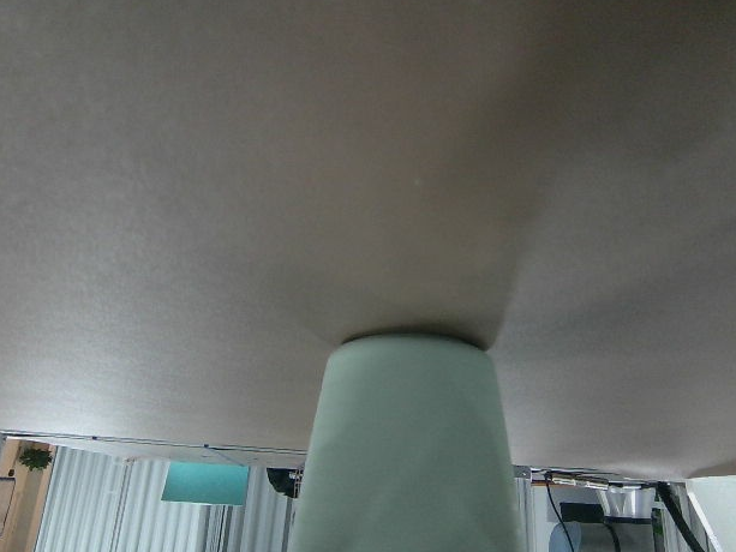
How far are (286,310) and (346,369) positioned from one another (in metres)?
0.03

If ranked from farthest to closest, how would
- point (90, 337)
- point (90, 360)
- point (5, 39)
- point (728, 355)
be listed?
1. point (90, 360)
2. point (90, 337)
3. point (728, 355)
4. point (5, 39)

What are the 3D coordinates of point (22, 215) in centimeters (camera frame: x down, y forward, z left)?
(-1.2, 10.9, 6.8)

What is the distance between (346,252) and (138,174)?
0.143ft

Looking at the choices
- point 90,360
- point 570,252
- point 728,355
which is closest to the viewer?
point 570,252

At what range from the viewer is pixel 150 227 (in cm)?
11.1

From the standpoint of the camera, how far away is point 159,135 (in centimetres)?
8.1

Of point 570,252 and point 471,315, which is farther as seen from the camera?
point 471,315

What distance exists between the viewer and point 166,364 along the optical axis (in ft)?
0.78

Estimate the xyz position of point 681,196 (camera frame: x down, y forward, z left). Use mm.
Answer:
(-13, 90, -50)

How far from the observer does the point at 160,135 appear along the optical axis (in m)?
0.08

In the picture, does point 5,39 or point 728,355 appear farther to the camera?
point 728,355

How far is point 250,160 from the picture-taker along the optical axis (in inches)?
3.39

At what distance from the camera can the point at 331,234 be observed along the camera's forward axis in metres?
0.11

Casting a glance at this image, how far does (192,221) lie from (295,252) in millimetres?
22

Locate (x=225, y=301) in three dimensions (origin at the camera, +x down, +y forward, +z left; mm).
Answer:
(7, 154, 39)

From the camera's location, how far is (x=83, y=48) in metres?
0.07

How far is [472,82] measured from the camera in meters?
0.07

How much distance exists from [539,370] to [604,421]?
15.1cm

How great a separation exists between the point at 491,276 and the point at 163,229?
0.07 meters

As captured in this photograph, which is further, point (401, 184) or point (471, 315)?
point (471, 315)

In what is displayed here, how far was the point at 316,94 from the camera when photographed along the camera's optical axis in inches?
2.80

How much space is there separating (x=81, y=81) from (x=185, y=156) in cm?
1.9
